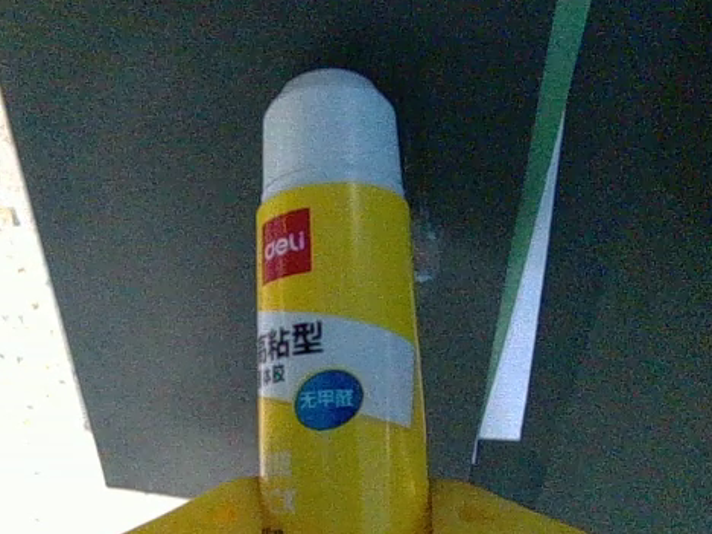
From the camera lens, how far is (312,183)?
8.6 centimetres

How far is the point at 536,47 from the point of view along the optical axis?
102mm

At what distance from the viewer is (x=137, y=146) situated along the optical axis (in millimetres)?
122

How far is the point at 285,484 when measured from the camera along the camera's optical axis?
76mm

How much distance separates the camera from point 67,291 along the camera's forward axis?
14.4 centimetres

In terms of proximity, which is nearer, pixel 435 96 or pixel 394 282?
pixel 394 282

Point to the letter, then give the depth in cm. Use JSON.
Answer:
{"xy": [510, 362], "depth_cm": 13.6}

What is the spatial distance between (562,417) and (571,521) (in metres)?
0.040

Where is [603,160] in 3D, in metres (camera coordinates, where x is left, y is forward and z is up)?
(-0.045, 0.111, 0.019)

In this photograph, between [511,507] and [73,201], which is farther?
[73,201]

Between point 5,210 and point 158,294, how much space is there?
0.129 ft

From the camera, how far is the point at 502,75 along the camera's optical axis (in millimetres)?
105

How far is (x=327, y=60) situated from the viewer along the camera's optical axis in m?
0.108

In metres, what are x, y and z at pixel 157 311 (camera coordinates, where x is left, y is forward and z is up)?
(0.048, 0.143, -0.011)

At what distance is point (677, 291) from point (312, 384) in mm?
84

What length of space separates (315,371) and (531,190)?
6.0 centimetres

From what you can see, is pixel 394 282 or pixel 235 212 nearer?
pixel 394 282

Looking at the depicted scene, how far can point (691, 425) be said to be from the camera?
0.139 m
